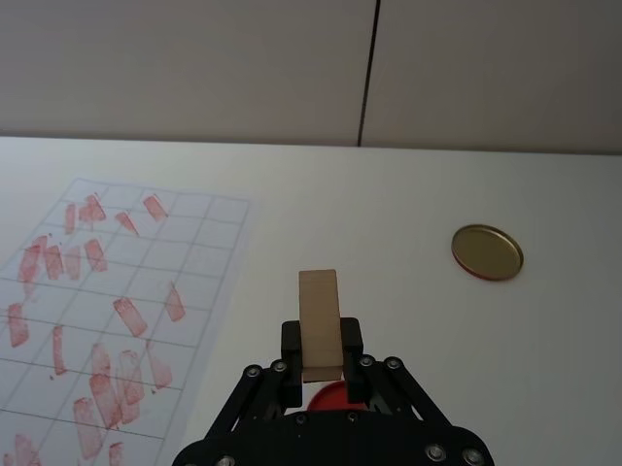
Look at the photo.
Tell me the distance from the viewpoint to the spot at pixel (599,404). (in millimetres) 283 mm
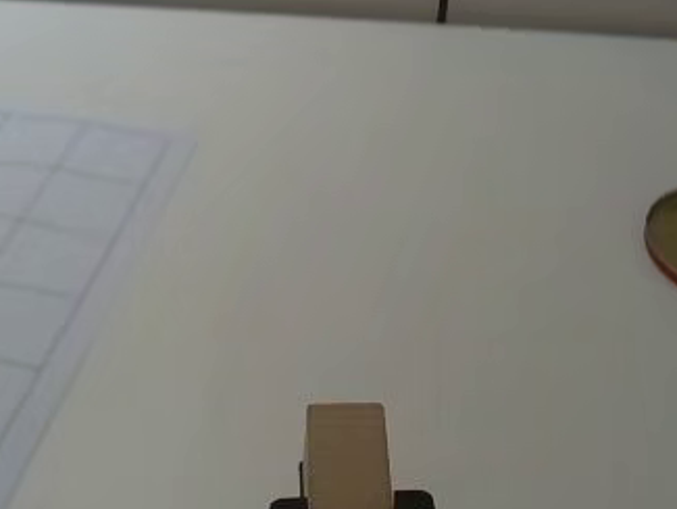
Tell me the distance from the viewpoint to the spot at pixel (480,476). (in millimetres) 258 mm
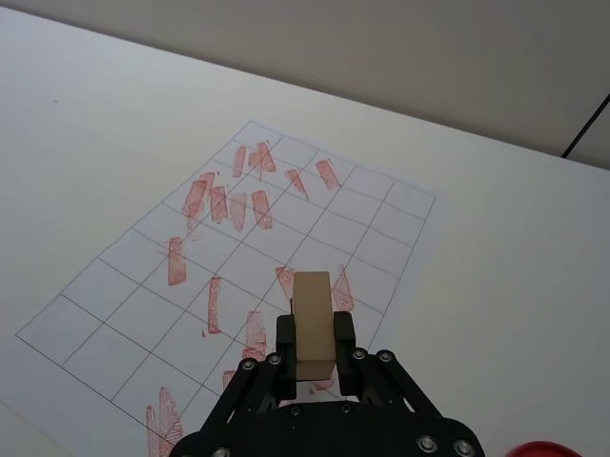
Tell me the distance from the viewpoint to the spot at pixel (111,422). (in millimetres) 212 mm
